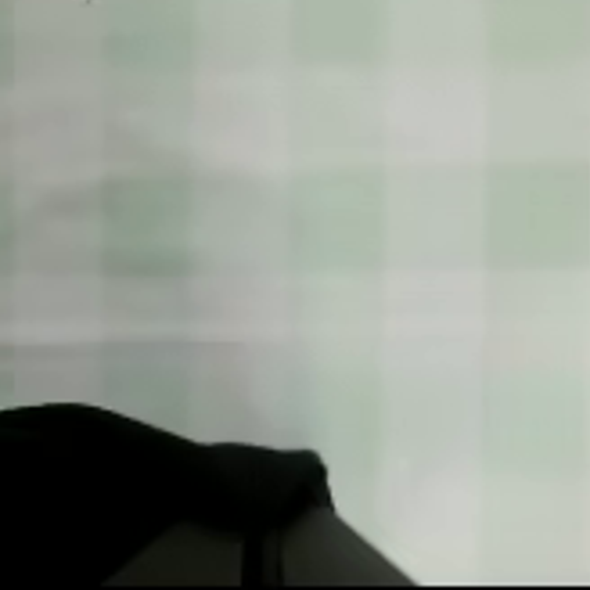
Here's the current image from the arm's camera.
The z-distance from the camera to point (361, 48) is 35.2 cm.
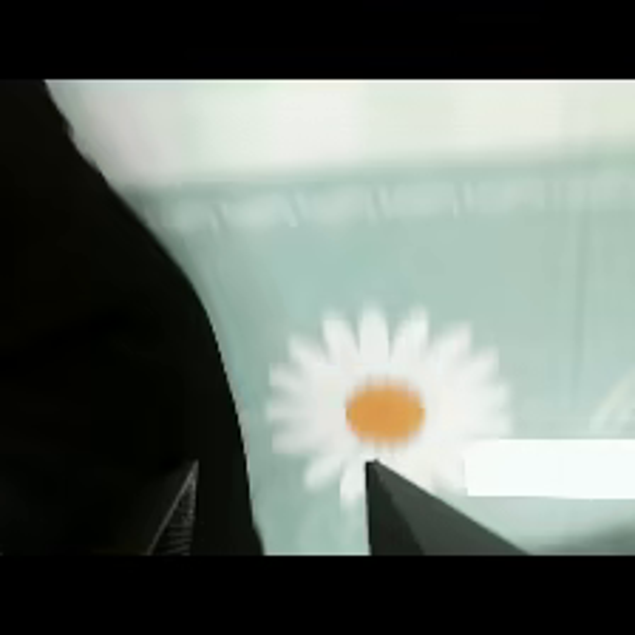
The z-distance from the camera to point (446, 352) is 32.6 cm.
